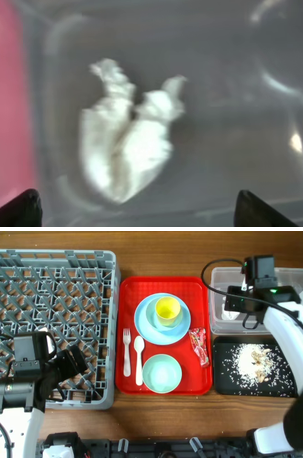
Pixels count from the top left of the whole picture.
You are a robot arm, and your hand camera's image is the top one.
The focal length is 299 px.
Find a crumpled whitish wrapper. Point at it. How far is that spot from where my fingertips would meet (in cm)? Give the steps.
Where the fingertips would meet: at (137, 204), depth ≈ 9.5 cm
Crumpled whitish wrapper: at (127, 146), depth ≈ 21.0 cm
Forward = object depth - fingertip depth = 21.0 - 9.5 = 11.5 cm
Right of the fingertips ≈ -0.7 cm
Down from the fingertips ≈ 0.2 cm
Straight-line distance = √(forward² + right² + down²) = √(11.5² + (-0.7)² + 0.2²) = 11.5 cm
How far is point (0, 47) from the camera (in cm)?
22.8
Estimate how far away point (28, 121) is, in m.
0.22
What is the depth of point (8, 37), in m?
0.23
